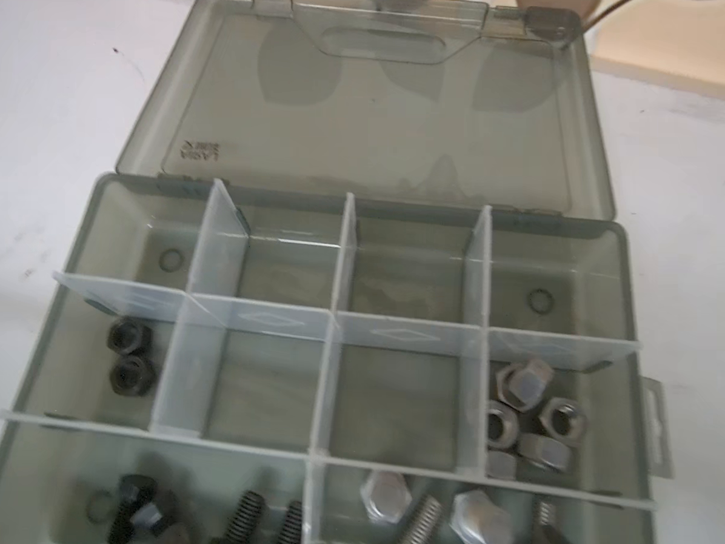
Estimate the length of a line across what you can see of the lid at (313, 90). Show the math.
Physical span ~ 32.8 cm
Edge pixels: (160, 77), (596, 115)
Span in pixels = sqrt((596 - 160)**2 + (115 - 77)**2) = 438 px
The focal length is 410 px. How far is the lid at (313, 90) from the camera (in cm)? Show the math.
Depth = focal length * physical span / span in pixels = 410 * 32.8 / 438 = 30.7 cm
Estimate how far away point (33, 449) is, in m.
0.207
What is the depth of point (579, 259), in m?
0.249
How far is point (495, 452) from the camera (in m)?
0.209
